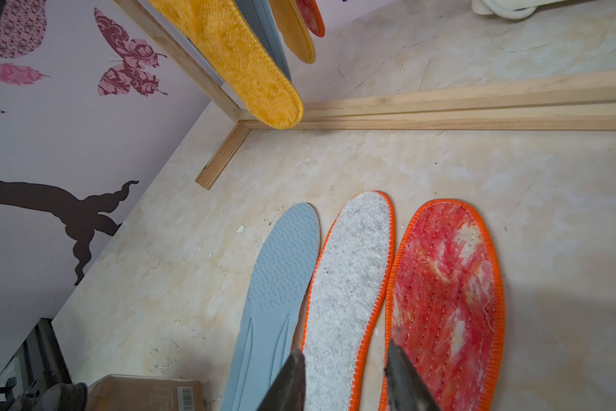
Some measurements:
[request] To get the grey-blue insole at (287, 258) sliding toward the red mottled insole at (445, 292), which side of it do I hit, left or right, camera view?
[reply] Left
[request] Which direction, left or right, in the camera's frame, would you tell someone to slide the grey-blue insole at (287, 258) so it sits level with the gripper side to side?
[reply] Right
